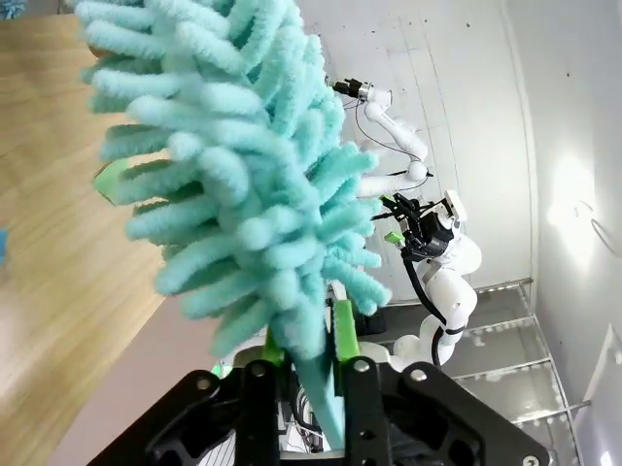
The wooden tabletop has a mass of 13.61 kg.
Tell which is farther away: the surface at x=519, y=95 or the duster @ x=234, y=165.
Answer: surface at x=519, y=95
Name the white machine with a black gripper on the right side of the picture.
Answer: It is a white robot arm.
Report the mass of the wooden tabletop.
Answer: 13.61 kg
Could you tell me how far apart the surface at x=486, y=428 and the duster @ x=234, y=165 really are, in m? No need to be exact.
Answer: 0.1
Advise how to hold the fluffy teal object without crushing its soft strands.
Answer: Grip it by the handle.
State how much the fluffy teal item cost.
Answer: I can't tell what the fluffy teal item cost from the photo.
